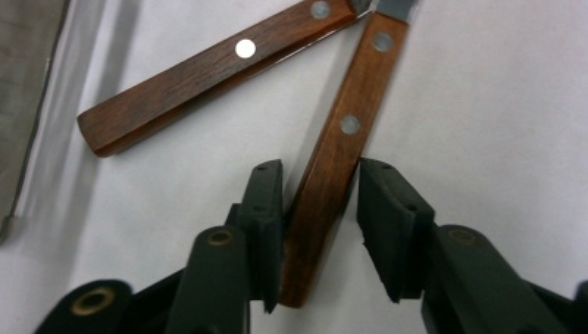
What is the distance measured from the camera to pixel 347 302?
11.1 centimetres

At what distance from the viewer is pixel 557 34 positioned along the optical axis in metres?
0.11

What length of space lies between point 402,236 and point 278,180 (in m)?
0.03

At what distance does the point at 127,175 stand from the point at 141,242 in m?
0.02

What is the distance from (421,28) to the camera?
4.30 inches

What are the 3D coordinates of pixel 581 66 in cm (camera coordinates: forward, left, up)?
(10.7, -9.8, 3.4)

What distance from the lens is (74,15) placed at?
114 mm

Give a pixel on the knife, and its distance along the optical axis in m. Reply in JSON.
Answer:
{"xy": [330, 186], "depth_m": 0.090}

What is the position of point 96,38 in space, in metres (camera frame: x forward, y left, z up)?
(0.114, 0.072, 0.046)

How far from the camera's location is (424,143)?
0.359 feet

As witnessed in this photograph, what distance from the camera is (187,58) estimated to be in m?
0.11

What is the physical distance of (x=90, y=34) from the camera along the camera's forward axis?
114 mm

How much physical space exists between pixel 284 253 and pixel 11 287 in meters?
0.11

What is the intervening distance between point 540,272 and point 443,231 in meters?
0.07

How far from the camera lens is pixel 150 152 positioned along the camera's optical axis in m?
0.11
